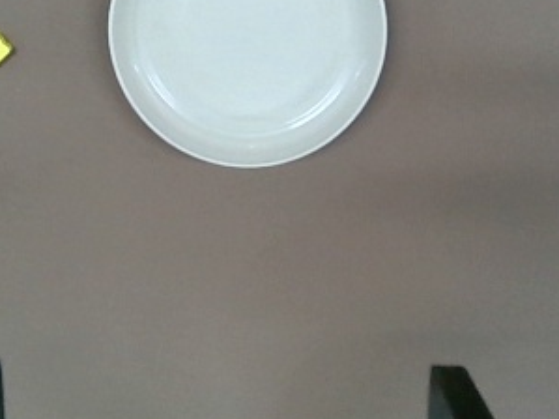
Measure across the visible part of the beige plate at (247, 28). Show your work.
True span ≈ 19.9 cm
Edges: (109, 29), (387, 29)
Apparent span = 387 − 109 = 278 px
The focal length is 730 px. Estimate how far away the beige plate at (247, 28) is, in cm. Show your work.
Depth = focal length × true span / apparent span = 730 × 19.9 / 278 = 52.3 cm
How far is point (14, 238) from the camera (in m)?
0.59
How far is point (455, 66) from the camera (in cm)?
54.9
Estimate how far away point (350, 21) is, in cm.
53.0
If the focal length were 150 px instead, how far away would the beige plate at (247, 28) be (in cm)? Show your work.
Depth = focal length × true span / apparent span = 150 × 19.9 / 278 = 10.7 cm
